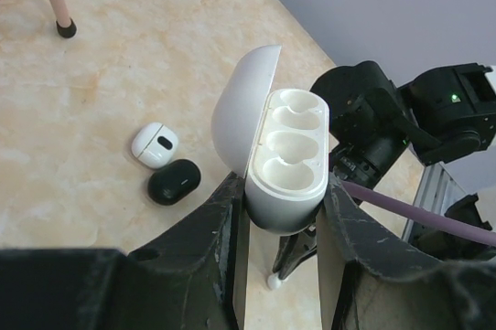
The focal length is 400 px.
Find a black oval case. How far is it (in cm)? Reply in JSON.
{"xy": [174, 180], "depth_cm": 42.1}
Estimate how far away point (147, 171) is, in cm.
43.4
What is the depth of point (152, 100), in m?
0.493
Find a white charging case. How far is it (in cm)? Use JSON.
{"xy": [268, 125], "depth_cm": 12.6}
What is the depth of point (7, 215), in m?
0.327
